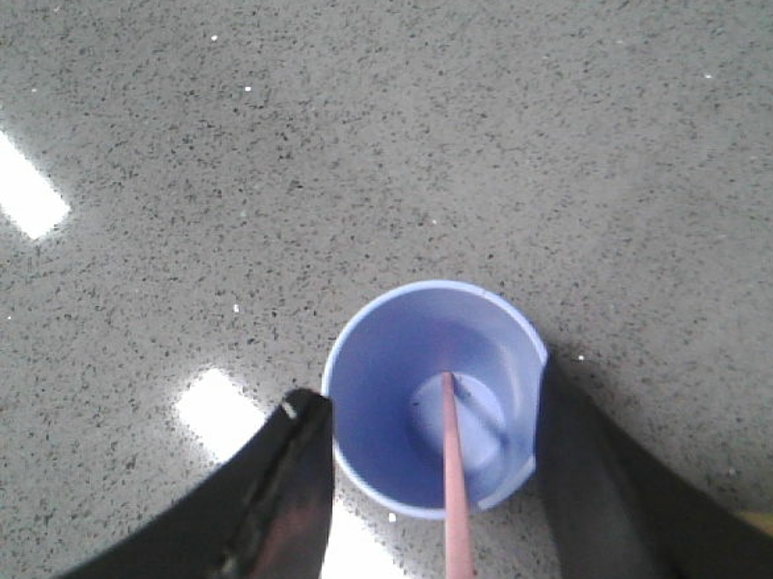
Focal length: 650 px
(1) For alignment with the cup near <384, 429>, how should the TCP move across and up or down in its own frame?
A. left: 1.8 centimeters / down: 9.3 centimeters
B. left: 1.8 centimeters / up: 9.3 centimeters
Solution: A
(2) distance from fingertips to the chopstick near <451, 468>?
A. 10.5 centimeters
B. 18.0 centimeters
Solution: A
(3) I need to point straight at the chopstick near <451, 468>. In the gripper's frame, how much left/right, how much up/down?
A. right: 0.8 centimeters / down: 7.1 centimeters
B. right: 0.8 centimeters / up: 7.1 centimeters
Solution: A
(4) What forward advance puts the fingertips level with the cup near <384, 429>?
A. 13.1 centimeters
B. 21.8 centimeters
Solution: A
